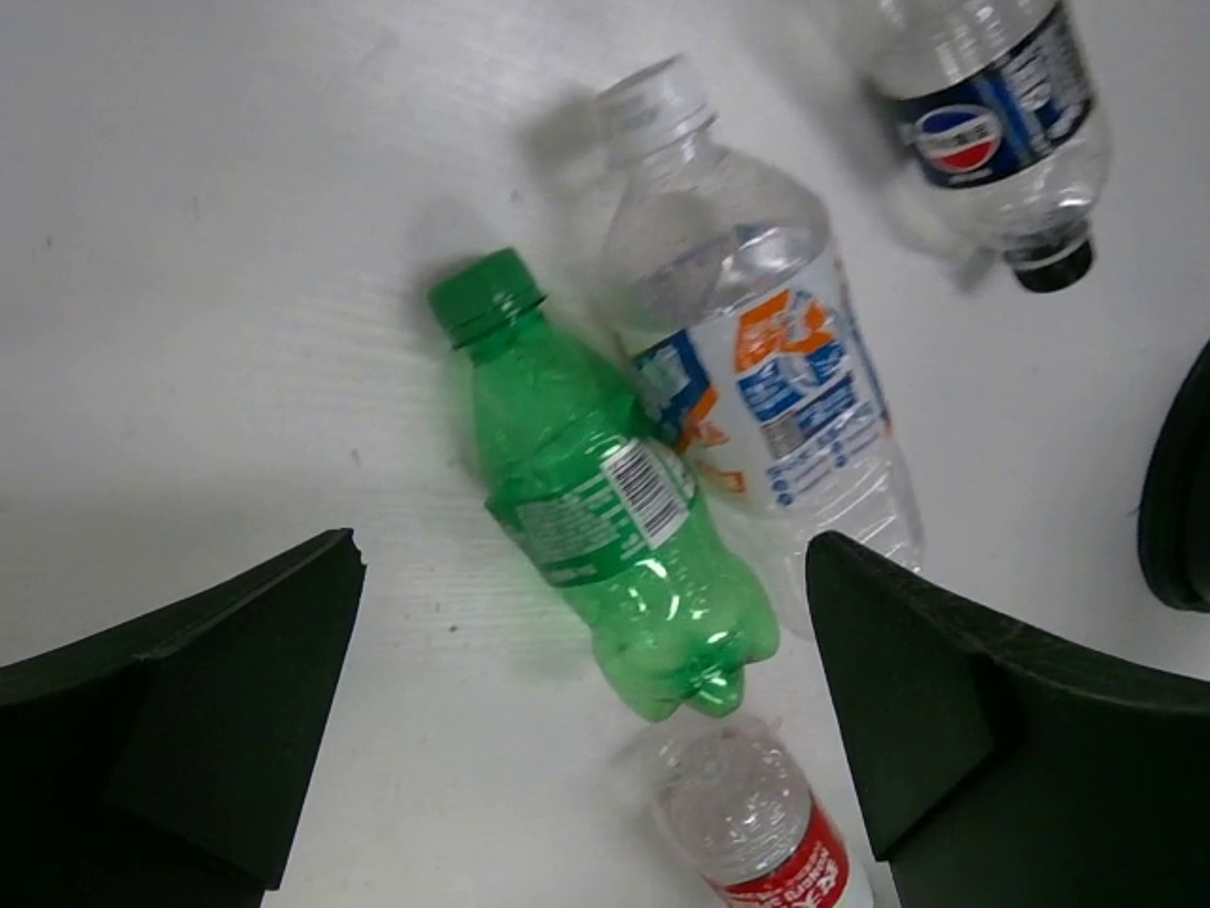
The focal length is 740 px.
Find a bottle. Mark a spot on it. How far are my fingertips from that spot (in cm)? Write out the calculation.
Where the fingertips would meet: at (581, 545), depth ≈ 14.9 cm
Bottle: at (594, 500), depth ≈ 20.5 cm
Forward = object depth − fingertip depth = 20.5 − 14.9 = 5.6 cm
Right of the fingertips ≈ 0.1 cm
Down from the fingertips ≈ -0.6 cm
Distance = √(forward² + right² + down²) = √(5.6² + 0.1² + (-0.6)²) = 5.6 cm
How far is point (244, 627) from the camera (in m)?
0.104
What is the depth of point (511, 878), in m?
0.311
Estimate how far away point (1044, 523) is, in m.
0.396
